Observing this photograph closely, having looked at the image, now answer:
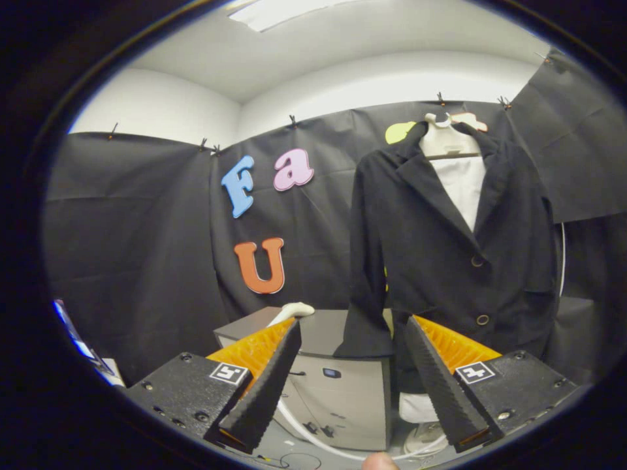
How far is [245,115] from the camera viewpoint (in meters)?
1.444

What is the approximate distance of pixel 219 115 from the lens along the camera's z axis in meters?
1.336

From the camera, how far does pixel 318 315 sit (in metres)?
0.648

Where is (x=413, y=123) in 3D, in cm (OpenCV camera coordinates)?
(42.5, -60.0, 75.1)

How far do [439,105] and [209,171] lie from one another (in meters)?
1.313

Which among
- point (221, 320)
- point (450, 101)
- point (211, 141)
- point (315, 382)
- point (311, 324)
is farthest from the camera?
point (211, 141)

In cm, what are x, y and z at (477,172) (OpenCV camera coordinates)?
(31.0, -14.6, 30.1)

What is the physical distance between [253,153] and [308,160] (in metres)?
0.342

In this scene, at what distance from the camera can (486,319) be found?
9.76 inches

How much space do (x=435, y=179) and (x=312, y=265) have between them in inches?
27.76

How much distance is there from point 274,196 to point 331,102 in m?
0.751

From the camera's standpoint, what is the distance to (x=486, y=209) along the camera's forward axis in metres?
0.276

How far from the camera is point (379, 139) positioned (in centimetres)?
81.3

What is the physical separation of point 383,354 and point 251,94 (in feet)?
7.357

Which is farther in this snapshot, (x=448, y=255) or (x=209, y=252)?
(x=209, y=252)

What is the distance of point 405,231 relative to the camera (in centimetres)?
34.9

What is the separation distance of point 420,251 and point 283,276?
0.762 metres

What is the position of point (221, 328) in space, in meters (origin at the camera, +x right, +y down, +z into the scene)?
(-0.316, 0.334, 0.565)

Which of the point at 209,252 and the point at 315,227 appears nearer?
the point at 315,227

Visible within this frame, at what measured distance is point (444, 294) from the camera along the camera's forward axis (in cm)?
29.9

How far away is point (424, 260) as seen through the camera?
1.064ft

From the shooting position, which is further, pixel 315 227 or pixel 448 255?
pixel 315 227

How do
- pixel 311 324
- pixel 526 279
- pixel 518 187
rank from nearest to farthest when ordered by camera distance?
1. pixel 526 279
2. pixel 518 187
3. pixel 311 324
